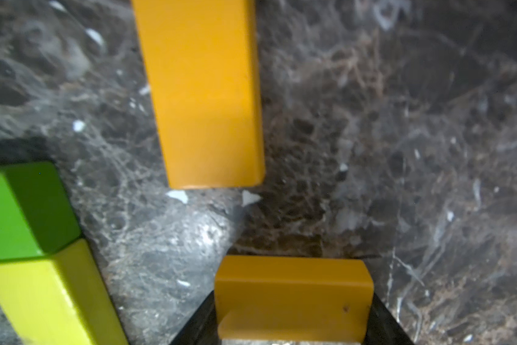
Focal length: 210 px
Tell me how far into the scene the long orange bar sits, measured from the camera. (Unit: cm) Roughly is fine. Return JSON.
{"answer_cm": 6}
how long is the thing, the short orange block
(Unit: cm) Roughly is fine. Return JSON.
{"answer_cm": 6}
